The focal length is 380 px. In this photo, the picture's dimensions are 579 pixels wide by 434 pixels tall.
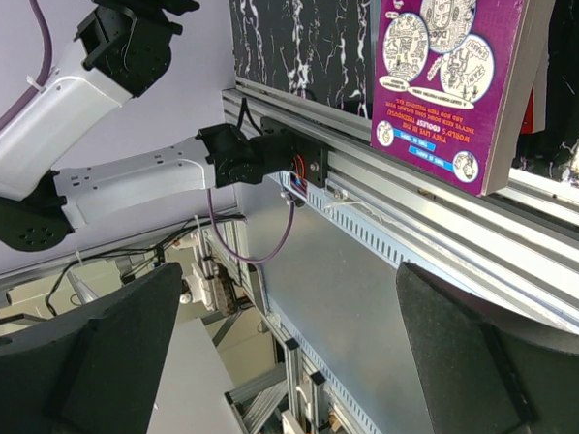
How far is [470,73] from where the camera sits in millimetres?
250

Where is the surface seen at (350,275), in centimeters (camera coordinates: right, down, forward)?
(9.3, 8.9, 57.4)

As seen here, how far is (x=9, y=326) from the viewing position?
663 millimetres

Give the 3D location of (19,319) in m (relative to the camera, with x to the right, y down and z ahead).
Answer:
(-0.477, 0.181, 0.666)

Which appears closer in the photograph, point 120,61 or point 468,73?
point 468,73

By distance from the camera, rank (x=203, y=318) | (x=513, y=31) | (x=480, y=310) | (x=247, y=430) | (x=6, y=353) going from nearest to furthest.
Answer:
(x=6, y=353) < (x=480, y=310) < (x=513, y=31) < (x=247, y=430) < (x=203, y=318)

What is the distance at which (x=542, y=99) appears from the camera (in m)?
0.267

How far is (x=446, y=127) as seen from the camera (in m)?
0.279

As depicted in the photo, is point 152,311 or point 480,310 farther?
point 152,311

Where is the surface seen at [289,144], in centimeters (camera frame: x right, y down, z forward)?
(0.1, -11.3, 59.4)

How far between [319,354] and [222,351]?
2806 millimetres

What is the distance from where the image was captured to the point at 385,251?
1.579ft

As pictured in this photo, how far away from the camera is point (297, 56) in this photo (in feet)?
1.771

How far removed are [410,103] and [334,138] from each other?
0.216 metres

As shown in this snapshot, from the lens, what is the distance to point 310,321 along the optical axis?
0.764m

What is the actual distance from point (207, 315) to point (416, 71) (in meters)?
3.046

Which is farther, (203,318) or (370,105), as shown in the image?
(203,318)

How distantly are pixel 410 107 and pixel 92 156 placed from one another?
67.3 centimetres

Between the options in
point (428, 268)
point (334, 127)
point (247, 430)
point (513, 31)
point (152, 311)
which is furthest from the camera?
point (247, 430)

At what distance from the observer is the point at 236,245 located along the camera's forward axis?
108.7 centimetres

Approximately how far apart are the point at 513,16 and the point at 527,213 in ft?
0.524

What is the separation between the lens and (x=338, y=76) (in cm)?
47.2

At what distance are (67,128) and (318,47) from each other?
1.027ft
